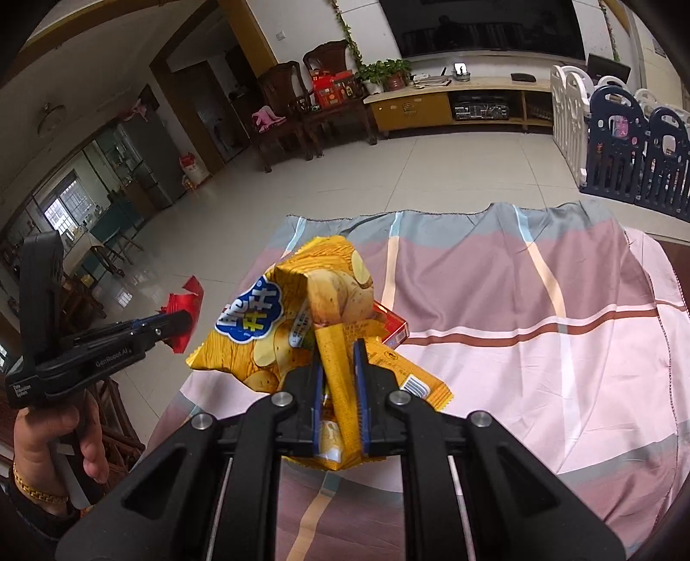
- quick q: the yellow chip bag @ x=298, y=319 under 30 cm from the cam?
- yep
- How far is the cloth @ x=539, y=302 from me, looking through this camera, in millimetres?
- 219 mm
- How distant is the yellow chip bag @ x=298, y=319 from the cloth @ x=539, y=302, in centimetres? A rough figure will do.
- 25 cm
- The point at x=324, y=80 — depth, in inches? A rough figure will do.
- 67 in
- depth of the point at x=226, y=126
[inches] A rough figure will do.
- 157 in
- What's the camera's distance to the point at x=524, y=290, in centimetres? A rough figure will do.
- 24 cm
